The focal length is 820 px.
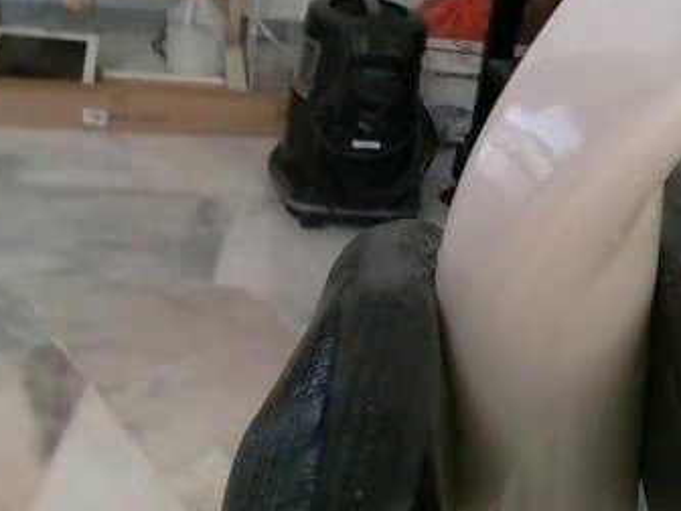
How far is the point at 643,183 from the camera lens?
5.9cm

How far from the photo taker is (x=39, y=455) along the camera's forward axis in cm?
104.8

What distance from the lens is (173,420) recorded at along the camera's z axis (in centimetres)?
111.1

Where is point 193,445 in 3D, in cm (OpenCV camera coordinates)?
(-18.6, 24.0, 108.4)

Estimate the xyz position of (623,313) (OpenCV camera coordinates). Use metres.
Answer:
(0.023, 0.005, 0.067)

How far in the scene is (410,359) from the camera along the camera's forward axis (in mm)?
66

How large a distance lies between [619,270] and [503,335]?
0.036ft

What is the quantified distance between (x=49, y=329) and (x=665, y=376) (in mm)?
1246

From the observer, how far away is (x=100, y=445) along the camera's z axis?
3.512 ft

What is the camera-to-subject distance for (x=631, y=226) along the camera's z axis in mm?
63

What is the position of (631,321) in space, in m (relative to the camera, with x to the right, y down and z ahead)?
(0.024, 0.006, 0.068)

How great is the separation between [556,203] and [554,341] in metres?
0.013

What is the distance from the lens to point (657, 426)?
69mm

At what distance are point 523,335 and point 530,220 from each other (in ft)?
0.035

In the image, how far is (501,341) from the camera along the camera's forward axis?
0.069 meters

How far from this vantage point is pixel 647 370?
0.072 meters
